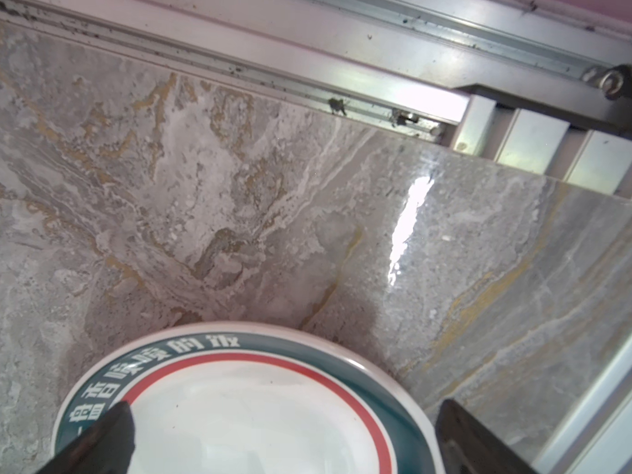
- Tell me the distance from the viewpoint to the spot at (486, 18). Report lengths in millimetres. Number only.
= 137
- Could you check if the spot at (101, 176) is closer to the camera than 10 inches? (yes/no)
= yes
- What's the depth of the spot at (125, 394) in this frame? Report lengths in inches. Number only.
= 5.0
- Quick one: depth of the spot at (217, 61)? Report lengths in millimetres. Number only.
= 105
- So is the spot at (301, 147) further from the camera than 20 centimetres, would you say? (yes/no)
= no
